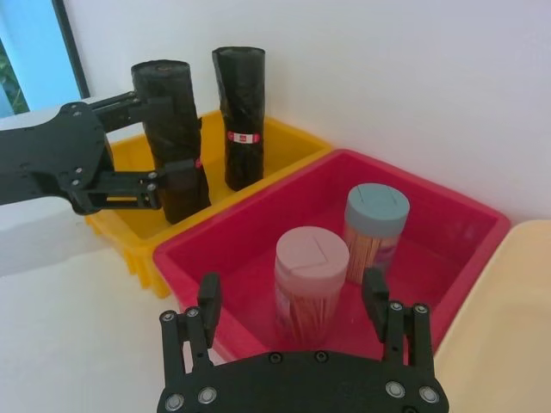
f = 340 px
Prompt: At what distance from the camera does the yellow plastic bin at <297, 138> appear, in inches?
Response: 15.3 in

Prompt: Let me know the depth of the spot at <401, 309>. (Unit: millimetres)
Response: 147 mm

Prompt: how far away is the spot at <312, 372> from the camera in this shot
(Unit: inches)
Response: 4.1 in

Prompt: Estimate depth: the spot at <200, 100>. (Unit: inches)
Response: 19.8 in

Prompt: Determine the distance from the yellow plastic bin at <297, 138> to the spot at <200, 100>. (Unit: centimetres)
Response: 19.5 cm

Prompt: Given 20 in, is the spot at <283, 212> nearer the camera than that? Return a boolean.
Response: true

